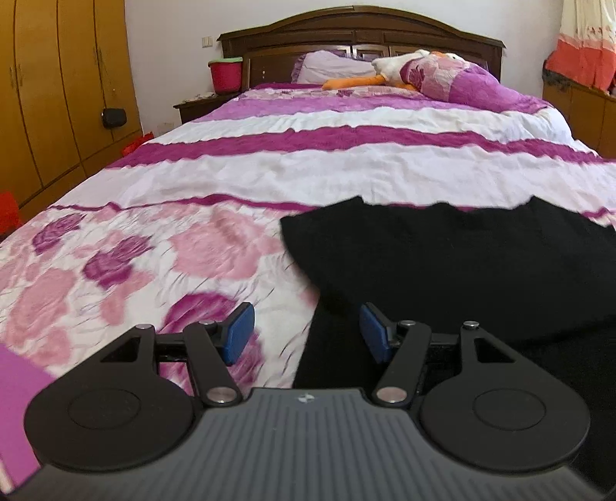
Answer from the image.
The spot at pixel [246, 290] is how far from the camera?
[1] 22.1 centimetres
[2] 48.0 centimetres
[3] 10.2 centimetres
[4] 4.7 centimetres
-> 1
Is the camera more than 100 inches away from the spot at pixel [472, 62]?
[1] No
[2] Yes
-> 1
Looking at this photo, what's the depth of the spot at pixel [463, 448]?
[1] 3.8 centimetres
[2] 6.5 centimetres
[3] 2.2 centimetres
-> 1
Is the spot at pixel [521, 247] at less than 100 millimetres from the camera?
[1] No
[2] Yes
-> 1
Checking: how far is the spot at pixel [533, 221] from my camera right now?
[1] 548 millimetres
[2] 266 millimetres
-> 2
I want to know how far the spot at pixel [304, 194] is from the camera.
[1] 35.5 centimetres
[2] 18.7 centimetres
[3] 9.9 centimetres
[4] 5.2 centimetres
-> 1
